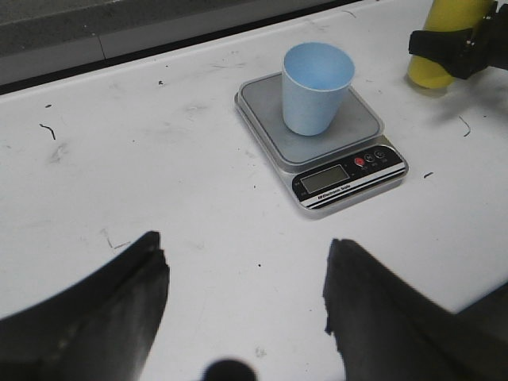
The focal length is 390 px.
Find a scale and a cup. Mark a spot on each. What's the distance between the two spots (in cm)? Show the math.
Scale: at (336, 168), depth ≈ 44.8 cm
Cup: at (318, 71), depth ≈ 44.4 cm
Offset in the image plane ≈ 11.3 cm
Depth offset = 44.8 - 44.4 = 0.4 cm
Straight-line distance = sqrt(offset in the image plane^2 + depth offset^2) = sqrt(11.3^2 + 0.4^2) = 11.3 cm
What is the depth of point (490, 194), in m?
0.466
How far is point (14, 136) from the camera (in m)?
0.479
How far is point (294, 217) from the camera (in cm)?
43.3
